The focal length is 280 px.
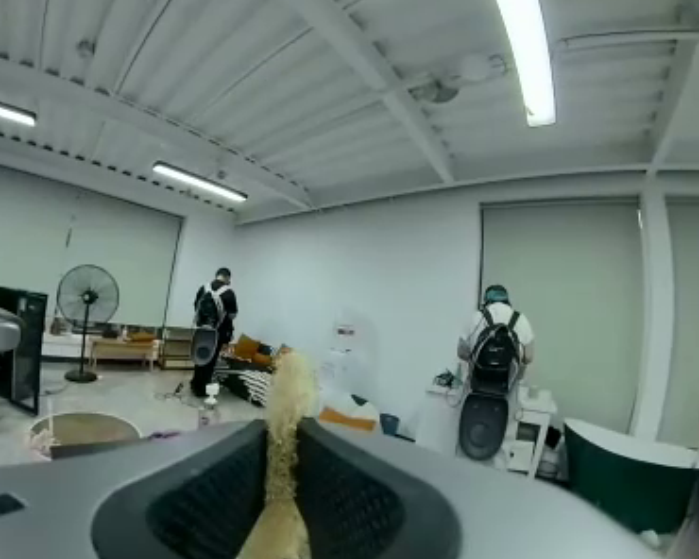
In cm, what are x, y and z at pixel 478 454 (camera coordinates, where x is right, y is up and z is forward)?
(88.5, -112.0, 167.4)

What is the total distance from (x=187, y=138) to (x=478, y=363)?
326.1 cm

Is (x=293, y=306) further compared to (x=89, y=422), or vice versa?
(x=293, y=306)

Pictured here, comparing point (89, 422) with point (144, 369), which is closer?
point (89, 422)

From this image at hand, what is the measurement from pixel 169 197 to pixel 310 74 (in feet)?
11.528

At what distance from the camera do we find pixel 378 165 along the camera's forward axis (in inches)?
122.24

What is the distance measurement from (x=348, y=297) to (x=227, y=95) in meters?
2.570

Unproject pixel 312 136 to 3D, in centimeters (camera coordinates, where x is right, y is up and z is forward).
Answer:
(-32.3, 140.6, 261.8)

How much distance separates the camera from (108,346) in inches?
119.18

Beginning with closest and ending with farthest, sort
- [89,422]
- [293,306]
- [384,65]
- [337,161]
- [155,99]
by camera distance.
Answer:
[89,422], [384,65], [155,99], [337,161], [293,306]

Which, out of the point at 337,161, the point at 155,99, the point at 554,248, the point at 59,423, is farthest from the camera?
the point at 337,161

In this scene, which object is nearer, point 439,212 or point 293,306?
point 439,212

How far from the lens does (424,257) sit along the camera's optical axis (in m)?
3.171

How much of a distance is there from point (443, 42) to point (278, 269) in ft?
11.726

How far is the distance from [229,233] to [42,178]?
10.769ft

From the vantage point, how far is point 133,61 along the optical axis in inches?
56.00

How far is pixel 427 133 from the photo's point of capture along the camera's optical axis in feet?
7.381

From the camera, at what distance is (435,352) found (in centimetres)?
291.8

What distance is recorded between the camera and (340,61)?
1675 millimetres

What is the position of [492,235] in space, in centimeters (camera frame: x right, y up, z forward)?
(150.6, 45.9, 293.0)

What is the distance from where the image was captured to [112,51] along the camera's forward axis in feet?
4.188

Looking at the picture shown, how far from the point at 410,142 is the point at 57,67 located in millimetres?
3221

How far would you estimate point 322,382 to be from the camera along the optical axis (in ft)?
10.319
